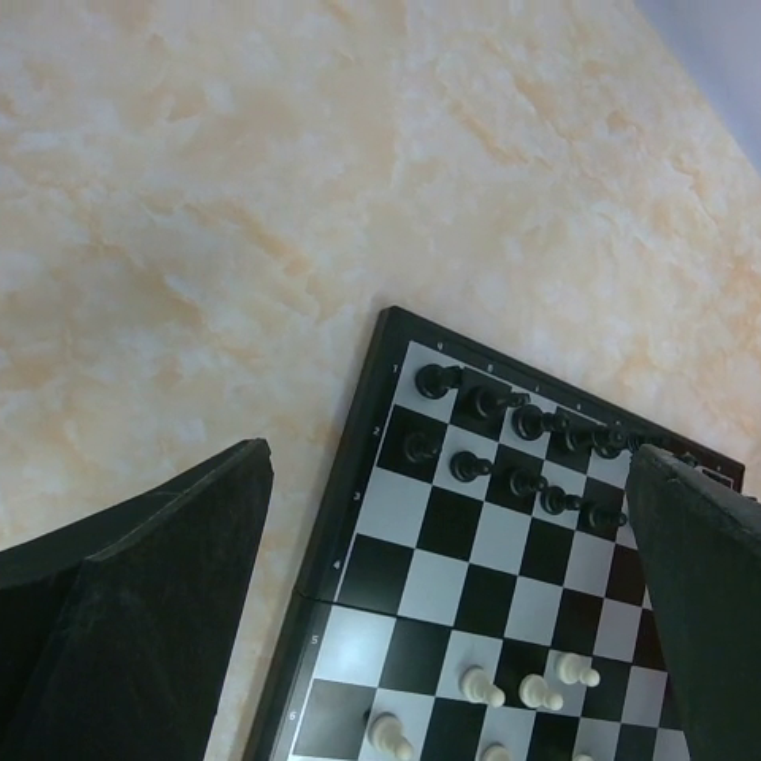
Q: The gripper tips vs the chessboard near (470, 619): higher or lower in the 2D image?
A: Higher.
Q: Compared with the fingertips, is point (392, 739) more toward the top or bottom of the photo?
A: Bottom.
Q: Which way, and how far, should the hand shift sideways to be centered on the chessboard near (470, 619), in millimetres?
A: Right by 13 millimetres.
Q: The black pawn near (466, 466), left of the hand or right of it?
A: Right.
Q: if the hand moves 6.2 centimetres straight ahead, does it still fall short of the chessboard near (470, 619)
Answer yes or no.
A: No.
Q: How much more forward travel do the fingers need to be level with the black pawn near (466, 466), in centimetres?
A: Around 8.5 centimetres.
